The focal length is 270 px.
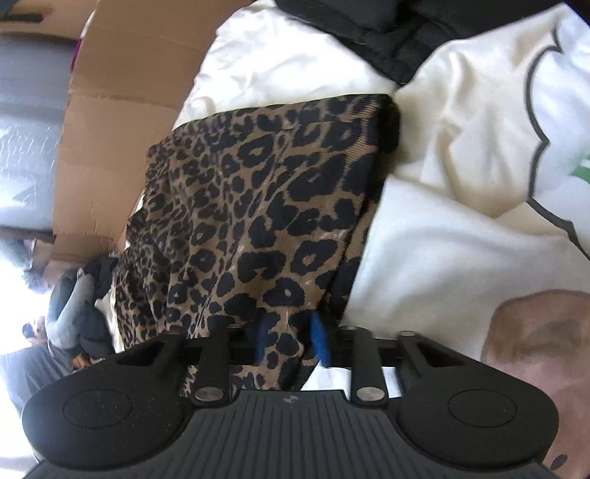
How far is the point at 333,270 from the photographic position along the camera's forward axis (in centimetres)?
14.8

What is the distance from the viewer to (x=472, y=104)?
0.109 metres

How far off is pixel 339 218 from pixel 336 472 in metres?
0.125

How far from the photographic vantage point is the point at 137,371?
61 mm

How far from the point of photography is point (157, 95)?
38.3cm

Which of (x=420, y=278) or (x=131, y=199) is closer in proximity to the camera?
(x=420, y=278)

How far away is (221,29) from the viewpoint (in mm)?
283

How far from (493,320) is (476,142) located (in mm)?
89

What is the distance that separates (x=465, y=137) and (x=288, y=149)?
110mm

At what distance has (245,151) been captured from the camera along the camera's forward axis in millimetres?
223

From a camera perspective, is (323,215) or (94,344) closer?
(323,215)

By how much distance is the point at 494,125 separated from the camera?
0.102 meters

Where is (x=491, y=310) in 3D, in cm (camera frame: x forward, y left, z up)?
(9.6, -9.1, -3.1)

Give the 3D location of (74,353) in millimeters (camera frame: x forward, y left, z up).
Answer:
(623, 721, -370)

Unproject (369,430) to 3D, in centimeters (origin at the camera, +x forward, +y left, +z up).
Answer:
(4.6, -1.7, -4.1)

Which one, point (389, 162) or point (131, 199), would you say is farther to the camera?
point (131, 199)

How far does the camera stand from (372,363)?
7.4 centimetres

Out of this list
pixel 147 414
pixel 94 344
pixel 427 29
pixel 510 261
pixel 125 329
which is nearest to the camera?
pixel 147 414

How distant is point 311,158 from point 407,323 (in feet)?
0.351

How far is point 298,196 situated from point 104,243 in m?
0.893

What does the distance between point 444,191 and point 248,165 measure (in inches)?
6.22

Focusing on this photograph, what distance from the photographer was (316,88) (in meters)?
0.191

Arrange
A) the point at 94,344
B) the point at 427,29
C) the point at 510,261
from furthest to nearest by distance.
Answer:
the point at 94,344, the point at 427,29, the point at 510,261
